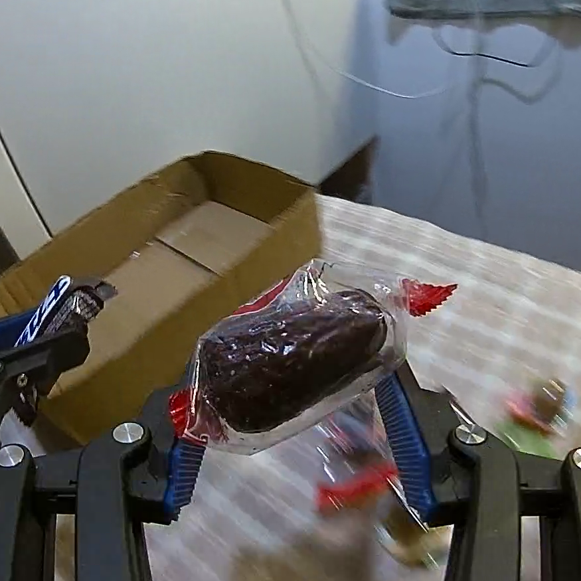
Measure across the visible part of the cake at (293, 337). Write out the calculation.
Actual size ≈ 3.4 cm
Opposite edges: (265, 294), (340, 407)
Size in pixels = √((340 - 265)² + (407 - 294)²) = 136 px
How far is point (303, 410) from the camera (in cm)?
8.8
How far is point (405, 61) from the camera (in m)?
0.67
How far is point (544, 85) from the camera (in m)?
0.53
